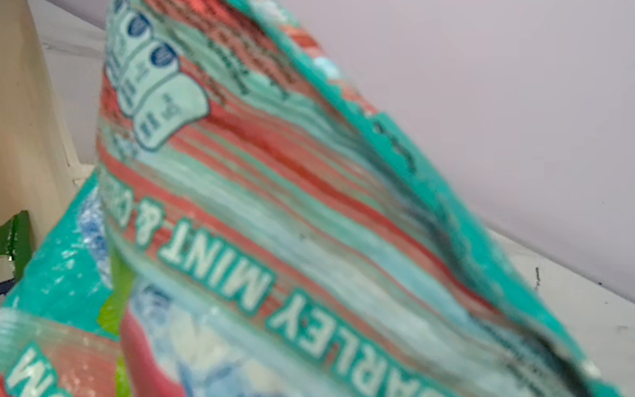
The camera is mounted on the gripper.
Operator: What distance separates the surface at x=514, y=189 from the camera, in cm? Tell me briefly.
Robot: The camera sees the surface at x=514, y=189 at a depth of 70.4cm.
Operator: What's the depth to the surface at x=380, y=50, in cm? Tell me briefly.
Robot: Relative to the camera, the surface at x=380, y=50 sits at a depth of 64.0cm.
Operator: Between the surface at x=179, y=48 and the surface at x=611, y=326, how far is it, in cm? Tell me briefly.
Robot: The 3D distance between the surface at x=611, y=326 and the surface at x=179, y=48 comes to 72.5cm.
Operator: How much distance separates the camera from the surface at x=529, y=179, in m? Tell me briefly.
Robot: The distance between the lens and the surface at x=529, y=179 is 0.686m.
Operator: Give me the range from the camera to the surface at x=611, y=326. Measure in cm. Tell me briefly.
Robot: The surface at x=611, y=326 has a depth from the camera of 68.3cm.
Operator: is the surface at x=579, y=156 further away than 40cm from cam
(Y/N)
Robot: Y
